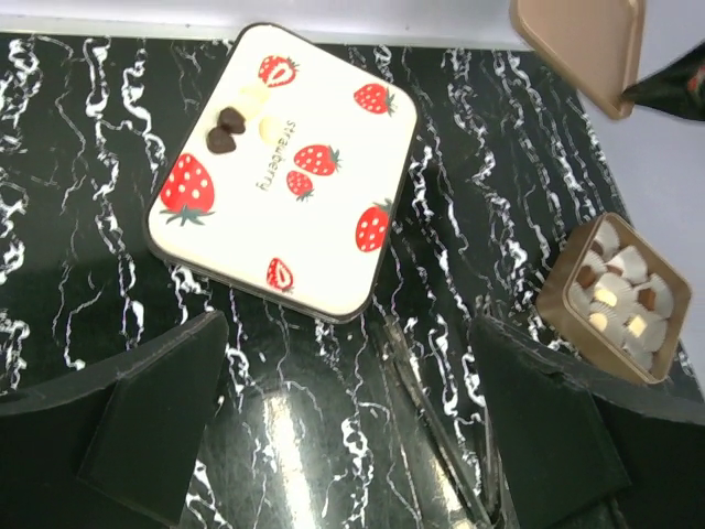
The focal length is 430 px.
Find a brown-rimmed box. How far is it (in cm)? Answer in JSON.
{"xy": [554, 308], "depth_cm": 57.6}
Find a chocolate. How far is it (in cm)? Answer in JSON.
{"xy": [218, 142], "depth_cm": 50.0}
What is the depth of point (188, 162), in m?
0.489
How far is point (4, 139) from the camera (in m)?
0.440
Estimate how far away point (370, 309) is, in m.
0.520
